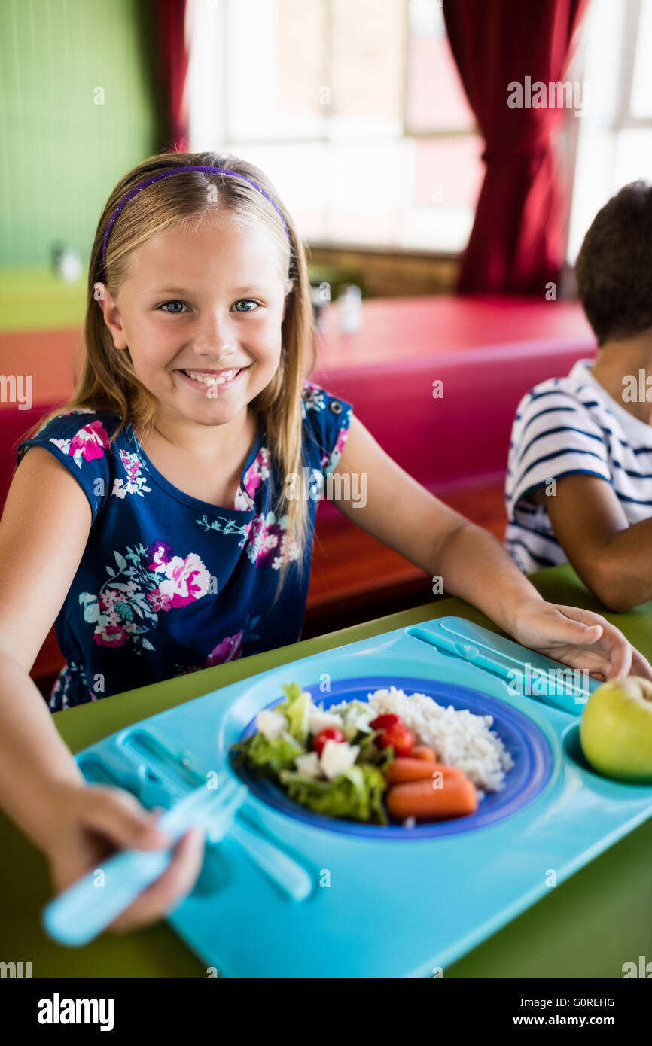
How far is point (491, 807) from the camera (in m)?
0.69
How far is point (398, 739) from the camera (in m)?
0.67
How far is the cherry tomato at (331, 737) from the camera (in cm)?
65.3
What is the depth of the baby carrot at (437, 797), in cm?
62.2
